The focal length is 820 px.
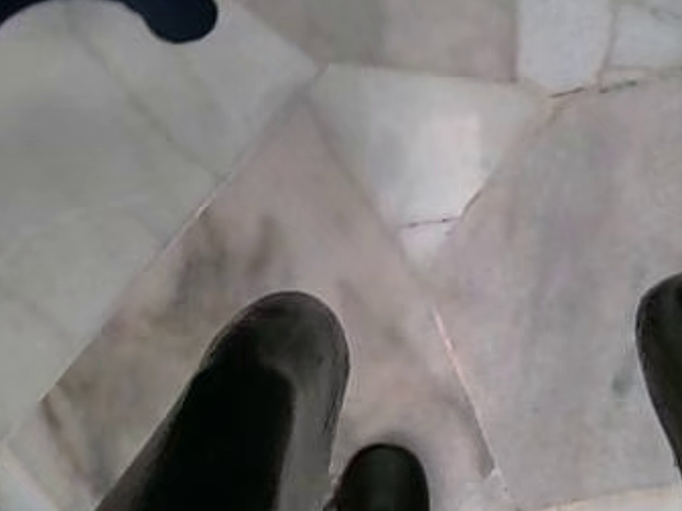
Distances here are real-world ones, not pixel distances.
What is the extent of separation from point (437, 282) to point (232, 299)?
0.157 meters

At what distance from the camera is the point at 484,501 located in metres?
0.604

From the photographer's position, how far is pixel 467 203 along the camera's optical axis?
24.72 inches

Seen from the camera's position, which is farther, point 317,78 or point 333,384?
point 317,78

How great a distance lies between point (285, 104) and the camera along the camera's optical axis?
0.641 metres

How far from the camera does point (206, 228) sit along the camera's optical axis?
0.634 m

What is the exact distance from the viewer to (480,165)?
0.630 meters

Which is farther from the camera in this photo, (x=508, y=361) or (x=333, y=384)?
(x=508, y=361)

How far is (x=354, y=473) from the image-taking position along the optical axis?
0.605 meters

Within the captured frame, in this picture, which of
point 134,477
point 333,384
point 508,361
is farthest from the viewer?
point 508,361

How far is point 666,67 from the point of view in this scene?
2.063ft

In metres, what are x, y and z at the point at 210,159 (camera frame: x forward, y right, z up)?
(0.639, -0.100, 0.074)

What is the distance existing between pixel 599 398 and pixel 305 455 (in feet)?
1.882

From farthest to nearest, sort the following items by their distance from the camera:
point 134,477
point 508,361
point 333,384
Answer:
point 508,361 → point 333,384 → point 134,477

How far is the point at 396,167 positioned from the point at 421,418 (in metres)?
0.193

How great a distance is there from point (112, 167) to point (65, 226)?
0.189ft

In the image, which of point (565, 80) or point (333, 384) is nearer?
point (333, 384)

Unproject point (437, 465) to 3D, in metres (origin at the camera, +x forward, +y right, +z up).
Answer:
(0.609, 0.073, -0.158)

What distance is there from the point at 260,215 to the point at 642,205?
11.47 inches

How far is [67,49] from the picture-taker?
2.133 ft

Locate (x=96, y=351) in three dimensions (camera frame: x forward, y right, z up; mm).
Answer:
(625, -185, -74)

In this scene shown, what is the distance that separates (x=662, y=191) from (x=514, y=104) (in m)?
0.131

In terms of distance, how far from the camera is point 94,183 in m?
0.640
